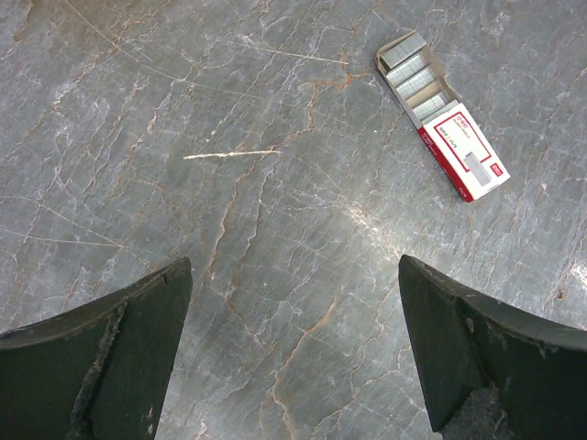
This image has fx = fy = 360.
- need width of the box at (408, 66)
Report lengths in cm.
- 4.1 cm
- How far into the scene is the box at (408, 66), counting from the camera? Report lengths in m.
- 0.283 m
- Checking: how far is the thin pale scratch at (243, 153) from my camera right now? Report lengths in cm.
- 26.3 cm
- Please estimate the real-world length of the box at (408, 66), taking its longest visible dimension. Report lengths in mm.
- 136 mm
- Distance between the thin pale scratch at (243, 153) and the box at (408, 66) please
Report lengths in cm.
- 14.8 cm
